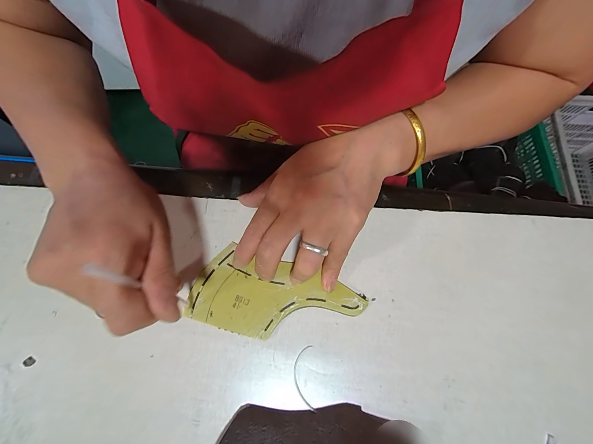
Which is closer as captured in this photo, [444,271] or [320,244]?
[320,244]

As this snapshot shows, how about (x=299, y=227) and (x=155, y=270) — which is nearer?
(x=155, y=270)

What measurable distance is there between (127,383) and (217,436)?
84mm

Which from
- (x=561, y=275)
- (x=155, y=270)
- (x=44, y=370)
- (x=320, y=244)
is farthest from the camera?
(x=561, y=275)

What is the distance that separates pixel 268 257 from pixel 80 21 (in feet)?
0.698

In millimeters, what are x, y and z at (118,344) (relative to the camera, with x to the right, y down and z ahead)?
(-149, 103, 218)

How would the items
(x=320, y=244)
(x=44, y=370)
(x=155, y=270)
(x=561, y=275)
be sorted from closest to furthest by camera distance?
(x=155, y=270) < (x=320, y=244) < (x=44, y=370) < (x=561, y=275)

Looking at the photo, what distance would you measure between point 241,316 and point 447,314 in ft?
0.592

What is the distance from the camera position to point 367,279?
0.237 m

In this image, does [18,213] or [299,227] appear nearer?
[299,227]

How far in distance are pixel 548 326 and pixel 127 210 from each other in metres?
0.349

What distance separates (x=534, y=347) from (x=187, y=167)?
0.424 m

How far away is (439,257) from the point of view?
24.3cm

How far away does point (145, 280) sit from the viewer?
15.5 cm

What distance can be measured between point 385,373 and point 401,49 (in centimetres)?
23.6

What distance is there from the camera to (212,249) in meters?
0.242

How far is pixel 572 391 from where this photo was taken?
21.5cm

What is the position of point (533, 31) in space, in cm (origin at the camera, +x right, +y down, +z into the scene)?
(17.5, -14.1, 19.2)

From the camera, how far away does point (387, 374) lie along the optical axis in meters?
0.216

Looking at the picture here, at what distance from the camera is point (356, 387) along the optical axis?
0.702 ft

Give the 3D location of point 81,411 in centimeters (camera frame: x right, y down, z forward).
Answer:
(-17.0, 15.0, 20.5)

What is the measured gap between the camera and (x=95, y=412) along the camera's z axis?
0.676ft

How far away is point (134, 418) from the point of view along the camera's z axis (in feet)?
0.672
